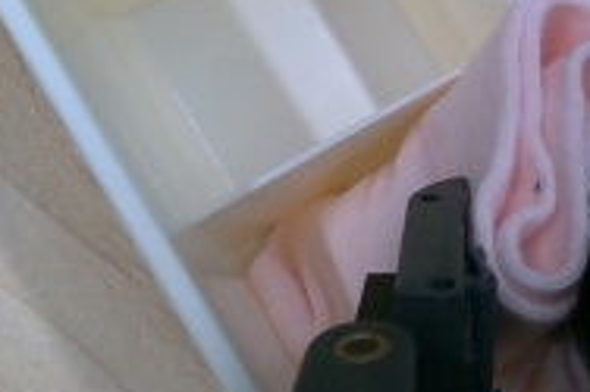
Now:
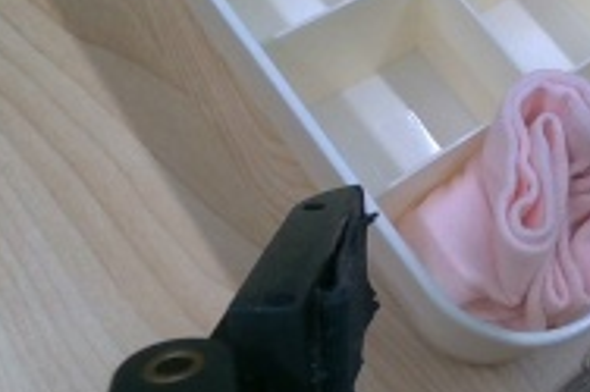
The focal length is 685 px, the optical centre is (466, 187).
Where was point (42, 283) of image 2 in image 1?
out of view
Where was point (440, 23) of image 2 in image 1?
out of view
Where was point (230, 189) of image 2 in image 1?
[17, 120]
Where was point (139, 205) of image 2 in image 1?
out of view
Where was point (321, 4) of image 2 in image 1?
out of view
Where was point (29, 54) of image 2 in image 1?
out of view
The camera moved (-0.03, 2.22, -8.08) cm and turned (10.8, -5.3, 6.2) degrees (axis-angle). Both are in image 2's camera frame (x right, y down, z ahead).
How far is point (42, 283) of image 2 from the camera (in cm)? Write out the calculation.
Match in image 1: out of view, so can't triangulate
Depth by eye ≈ 21.1 cm
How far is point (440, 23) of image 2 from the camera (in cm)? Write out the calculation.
Match in image 1: out of view, so can't triangulate
Depth by eye ≈ 22.9 cm
